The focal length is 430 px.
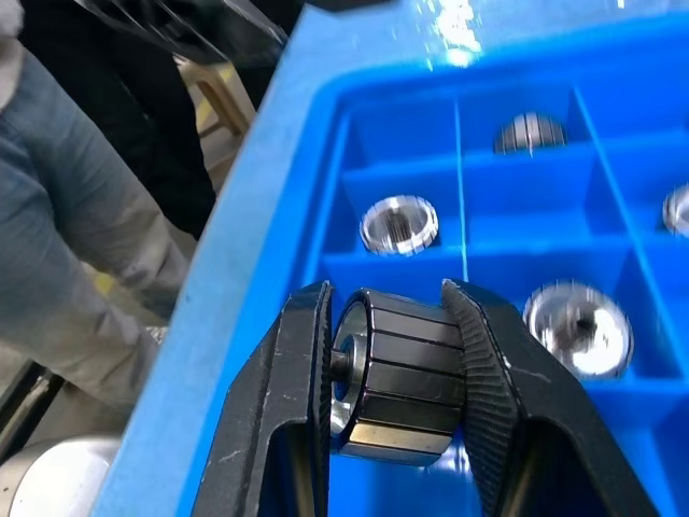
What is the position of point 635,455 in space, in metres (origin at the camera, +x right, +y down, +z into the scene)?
(0.090, 0.059, 0.124)

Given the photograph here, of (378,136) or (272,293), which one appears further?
(378,136)

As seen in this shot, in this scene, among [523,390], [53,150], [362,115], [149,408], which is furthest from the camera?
[53,150]

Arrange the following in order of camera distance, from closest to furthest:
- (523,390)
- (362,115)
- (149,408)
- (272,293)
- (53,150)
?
(523,390) < (272,293) < (149,408) < (362,115) < (53,150)

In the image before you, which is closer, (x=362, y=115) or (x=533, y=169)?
(x=533, y=169)

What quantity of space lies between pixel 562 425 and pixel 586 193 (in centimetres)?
14.5

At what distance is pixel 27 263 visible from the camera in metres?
0.547

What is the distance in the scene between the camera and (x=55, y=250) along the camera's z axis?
0.598 m

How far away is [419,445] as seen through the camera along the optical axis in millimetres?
83

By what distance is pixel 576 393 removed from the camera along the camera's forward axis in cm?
6.3

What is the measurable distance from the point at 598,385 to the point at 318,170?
0.395ft

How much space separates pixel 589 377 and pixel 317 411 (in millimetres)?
98

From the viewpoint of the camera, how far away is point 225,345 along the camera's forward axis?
6.99 inches

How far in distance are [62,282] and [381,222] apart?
2.008 feet

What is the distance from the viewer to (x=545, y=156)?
16.7 cm

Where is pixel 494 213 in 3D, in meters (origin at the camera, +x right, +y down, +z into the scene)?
(0.071, -0.019, 0.189)

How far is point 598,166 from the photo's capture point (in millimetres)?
161

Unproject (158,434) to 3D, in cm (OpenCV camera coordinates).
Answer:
(-6.8, 6.9, 16.4)

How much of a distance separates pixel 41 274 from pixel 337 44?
1.641 feet

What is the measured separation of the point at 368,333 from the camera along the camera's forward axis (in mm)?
84

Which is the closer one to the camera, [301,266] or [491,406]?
[491,406]

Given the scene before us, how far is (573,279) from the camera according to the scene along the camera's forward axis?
0.150 meters

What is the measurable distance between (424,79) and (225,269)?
128 millimetres
